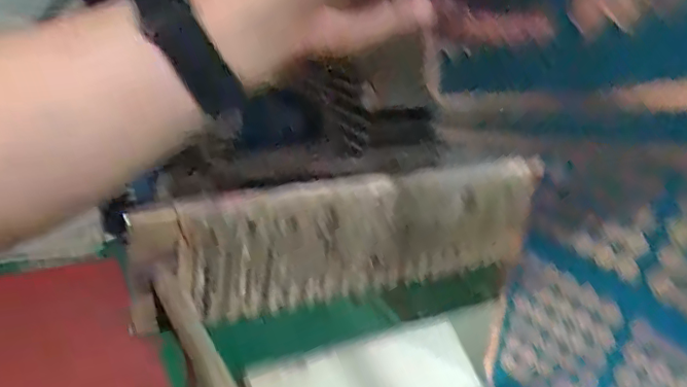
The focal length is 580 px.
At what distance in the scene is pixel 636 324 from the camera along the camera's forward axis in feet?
1.358

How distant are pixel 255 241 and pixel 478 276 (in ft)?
1.231

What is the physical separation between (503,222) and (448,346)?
19.6cm

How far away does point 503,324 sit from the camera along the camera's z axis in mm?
523

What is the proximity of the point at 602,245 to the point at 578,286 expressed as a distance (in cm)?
4.2

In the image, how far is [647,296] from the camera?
0.405 meters

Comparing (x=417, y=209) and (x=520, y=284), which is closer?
(x=417, y=209)

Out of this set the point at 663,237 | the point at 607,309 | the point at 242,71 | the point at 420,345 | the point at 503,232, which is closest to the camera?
the point at 242,71

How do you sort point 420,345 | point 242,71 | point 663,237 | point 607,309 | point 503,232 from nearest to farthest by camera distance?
point 242,71 → point 663,237 → point 607,309 → point 503,232 → point 420,345

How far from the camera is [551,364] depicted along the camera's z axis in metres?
0.484

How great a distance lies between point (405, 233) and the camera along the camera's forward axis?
16.58 inches

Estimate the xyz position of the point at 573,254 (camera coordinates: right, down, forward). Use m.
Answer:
(0.177, 0.047, 0.445)

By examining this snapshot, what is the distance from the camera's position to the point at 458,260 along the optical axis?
465 millimetres

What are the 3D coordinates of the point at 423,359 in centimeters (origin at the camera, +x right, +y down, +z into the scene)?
(8.2, 17.2, 60.0)

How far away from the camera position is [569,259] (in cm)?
44.9

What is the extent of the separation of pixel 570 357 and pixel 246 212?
0.292 m

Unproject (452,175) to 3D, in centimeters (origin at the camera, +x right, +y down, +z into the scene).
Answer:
(8.1, -1.3, 43.5)

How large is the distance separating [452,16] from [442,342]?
0.374 m

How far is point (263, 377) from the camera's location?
54.0 centimetres

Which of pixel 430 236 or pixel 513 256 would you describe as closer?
pixel 430 236

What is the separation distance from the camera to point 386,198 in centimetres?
39.8

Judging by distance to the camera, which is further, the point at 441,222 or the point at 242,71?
the point at 441,222

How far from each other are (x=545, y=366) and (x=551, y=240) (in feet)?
0.378
